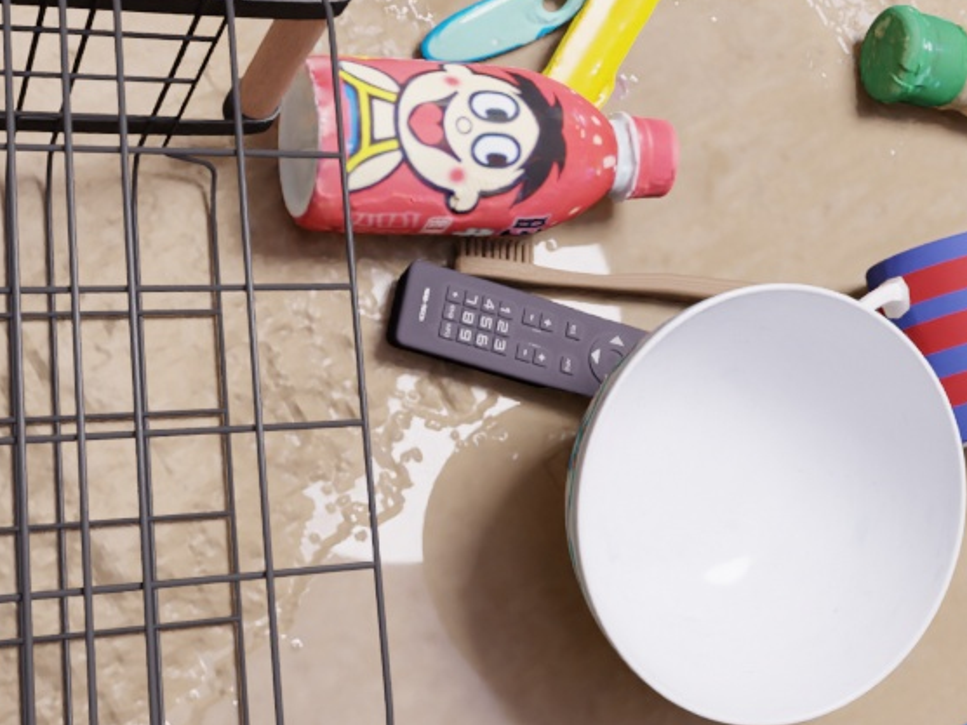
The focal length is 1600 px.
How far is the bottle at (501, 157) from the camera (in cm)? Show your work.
Opposite edges: (277, 144), (677, 154)
True size across the view ~ 14.1 cm
Apparent size = sqrt((677 - 277)**2 + (154 - 144)**2) = 400 px
Distance = focal length * true size / apparent size = 1600 * 14.1 / 400 = 56.4 cm
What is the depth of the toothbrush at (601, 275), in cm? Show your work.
Opposite edges: (456, 247), (860, 290)
True size across the view ~ 15.4 cm
Apparent size = sqrt((860 - 456)**2 + (290 - 247)**2) = 406 px
Distance = focal length * true size / apparent size = 1600 * 15.4 / 406 = 60.7 cm
